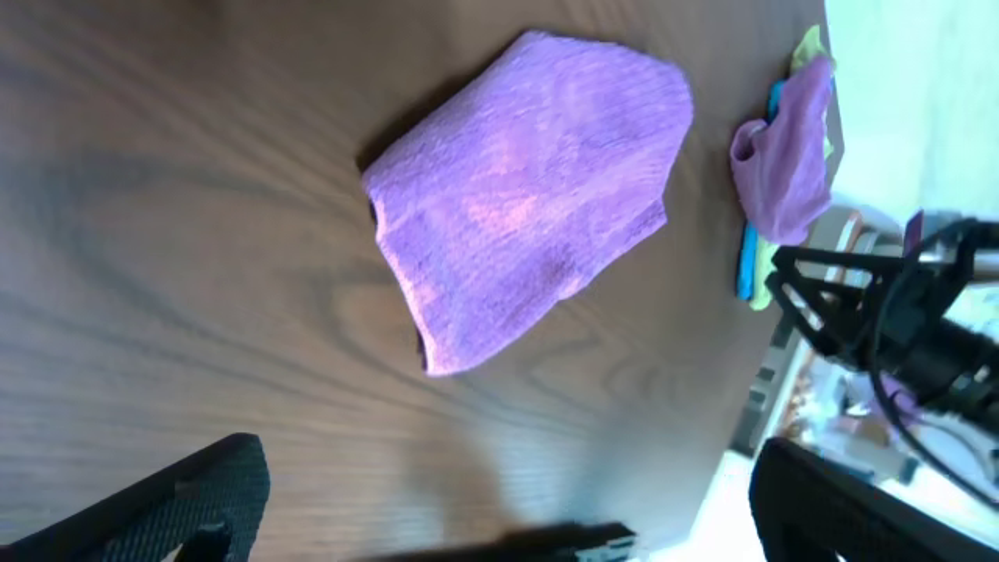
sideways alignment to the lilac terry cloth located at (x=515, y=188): Right by 0.8 cm.
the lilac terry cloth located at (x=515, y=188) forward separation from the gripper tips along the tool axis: 23.1 cm.
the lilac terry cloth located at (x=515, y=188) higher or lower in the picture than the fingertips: Higher.
